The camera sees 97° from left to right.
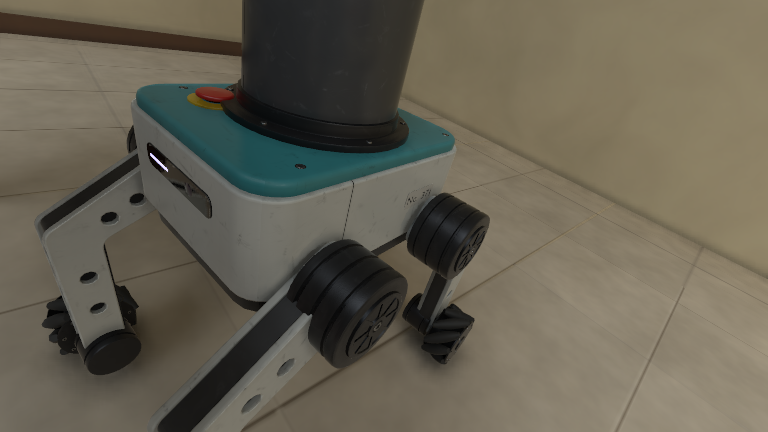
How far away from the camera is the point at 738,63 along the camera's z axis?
120.2 cm

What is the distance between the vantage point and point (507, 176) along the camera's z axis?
152.7 cm

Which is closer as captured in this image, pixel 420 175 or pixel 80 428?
pixel 420 175

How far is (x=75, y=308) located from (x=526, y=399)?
0.675 metres

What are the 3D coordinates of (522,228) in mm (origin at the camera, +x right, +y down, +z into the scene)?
(461, 42, 1139)

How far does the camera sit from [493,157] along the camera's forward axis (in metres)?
1.711

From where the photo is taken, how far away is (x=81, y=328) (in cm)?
41.5

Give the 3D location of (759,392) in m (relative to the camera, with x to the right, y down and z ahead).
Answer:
(0.823, 0.387, 0.749)

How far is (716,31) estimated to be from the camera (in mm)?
1225

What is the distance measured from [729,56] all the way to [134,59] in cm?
250.5

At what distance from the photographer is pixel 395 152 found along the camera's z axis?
32.8 centimetres

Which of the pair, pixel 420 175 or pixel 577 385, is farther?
pixel 577 385

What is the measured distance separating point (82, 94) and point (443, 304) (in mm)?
1445

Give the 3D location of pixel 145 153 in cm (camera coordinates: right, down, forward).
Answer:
(-22.4, -5.9, 32.1)

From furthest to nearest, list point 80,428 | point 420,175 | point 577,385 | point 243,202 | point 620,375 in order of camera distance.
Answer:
point 620,375 → point 577,385 → point 80,428 → point 420,175 → point 243,202

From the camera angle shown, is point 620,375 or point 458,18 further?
point 458,18

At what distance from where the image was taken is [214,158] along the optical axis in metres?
0.245

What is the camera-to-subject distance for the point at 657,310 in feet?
3.024

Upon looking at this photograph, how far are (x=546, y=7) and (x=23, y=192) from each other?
1.997 metres

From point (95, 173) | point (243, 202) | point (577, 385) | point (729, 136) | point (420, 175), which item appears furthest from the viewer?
point (729, 136)

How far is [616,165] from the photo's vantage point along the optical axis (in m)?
1.530

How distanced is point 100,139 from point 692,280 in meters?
1.876

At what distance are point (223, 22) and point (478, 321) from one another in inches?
92.43
